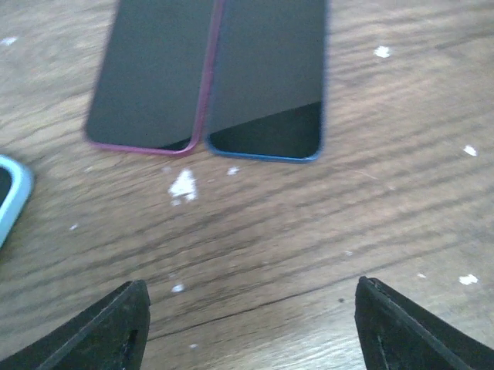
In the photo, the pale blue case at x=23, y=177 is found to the left of the gripper.
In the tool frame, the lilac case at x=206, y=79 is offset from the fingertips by 1 inch to the left, 2 inches up and 5 inches forward.
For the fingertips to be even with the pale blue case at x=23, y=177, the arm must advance 3 inches.
